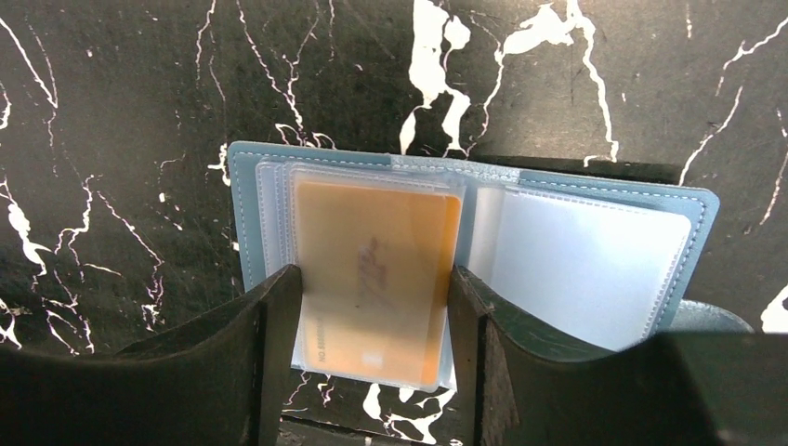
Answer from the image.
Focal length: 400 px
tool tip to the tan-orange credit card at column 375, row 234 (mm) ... 21
